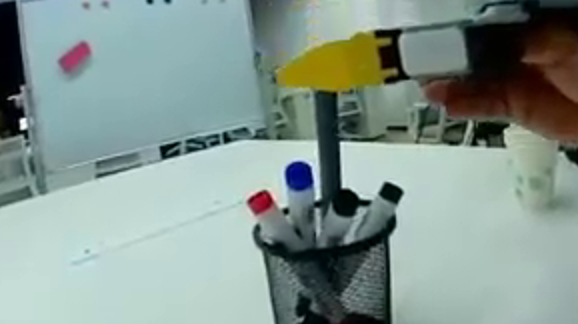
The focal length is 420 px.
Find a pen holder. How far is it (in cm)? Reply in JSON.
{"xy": [331, 293], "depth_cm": 22.7}
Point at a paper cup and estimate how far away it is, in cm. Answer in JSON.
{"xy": [531, 153], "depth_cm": 41.7}
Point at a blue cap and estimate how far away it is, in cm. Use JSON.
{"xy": [297, 173], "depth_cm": 20.4}
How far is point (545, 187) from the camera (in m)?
0.42
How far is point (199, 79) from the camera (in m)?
1.51
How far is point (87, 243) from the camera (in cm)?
58.8
